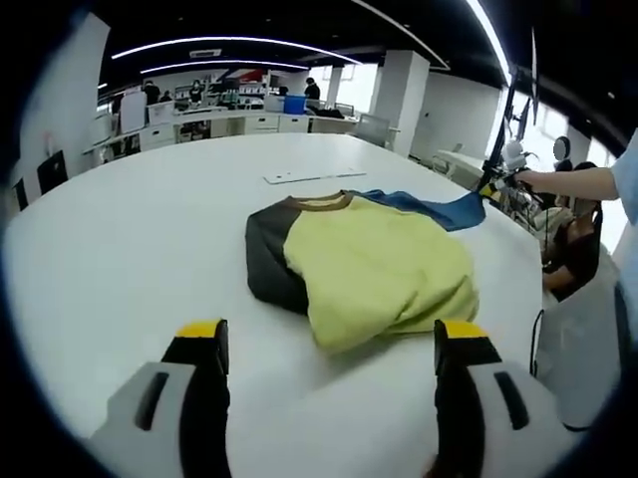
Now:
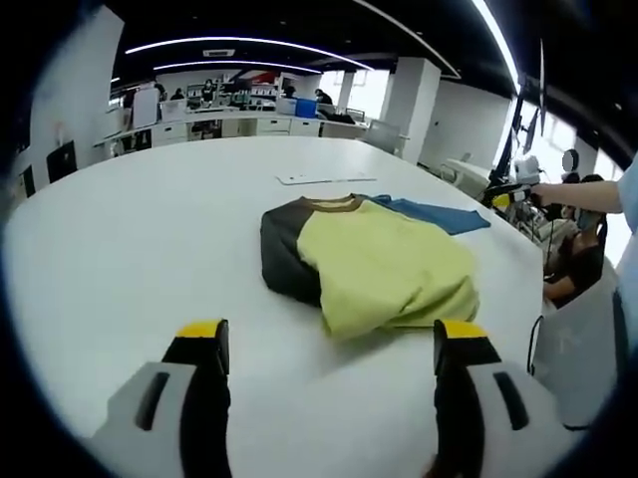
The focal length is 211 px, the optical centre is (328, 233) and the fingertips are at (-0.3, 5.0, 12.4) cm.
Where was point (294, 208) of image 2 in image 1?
[281, 209]
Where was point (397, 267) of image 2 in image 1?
[391, 268]
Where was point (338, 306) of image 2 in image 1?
[326, 317]
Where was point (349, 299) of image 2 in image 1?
[339, 309]
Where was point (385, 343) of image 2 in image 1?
[382, 350]
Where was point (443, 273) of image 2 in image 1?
[439, 273]
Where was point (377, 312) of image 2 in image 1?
[369, 323]
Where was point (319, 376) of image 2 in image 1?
[313, 389]
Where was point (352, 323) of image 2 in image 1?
[343, 335]
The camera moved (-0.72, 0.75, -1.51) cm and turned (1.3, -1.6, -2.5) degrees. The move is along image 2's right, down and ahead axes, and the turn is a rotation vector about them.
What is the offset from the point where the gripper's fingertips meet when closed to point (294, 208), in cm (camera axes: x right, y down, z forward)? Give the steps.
Match in image 1: (281, 209)
Lens distortion: small
Without the rotation = (281, 209) rotated by (-1.3, 1.6, 2.5) degrees = (288, 212)
Shift in x = 288 - 294 = -6 px, too small to triangulate
Estimated depth ≈ 35.4 cm
Right of the camera = (x - centre x) * depth / focal length = (294 - 328) * 35.4 / 211 = -5.7 cm
Down from the camera = (y - centre y) * depth / focal length = (208 - 233) * 35.4 / 211 = -4.2 cm
Offset = (right, down, depth) - fingertips = (-5.7, -4.2, 35.4) - (-0.3, 5.0, 12.4) = (-5.4, -9.2, 23.0) cm
Between the fingers? no
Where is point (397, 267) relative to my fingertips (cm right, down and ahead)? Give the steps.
Match in image 1: (391, 268)
Lens distortion: small
Without the rotation = (391, 268) rotated by (-1.3, 1.6, 2.5) degrees = (396, 276)
Shift in y = 276 - 267 = 9 px, too small to triangulate
Estimated depth ≈ 26.7 cm
Right of the camera ≈ 9.1 cm
Down from the camera ≈ 4.5 cm
Offset = (right, down, depth) - fingertips = (9.1, 4.5, 26.7) - (-0.3, 5.0, 12.4) = (9.4, -0.5, 14.3) cm
Between the fingers? no
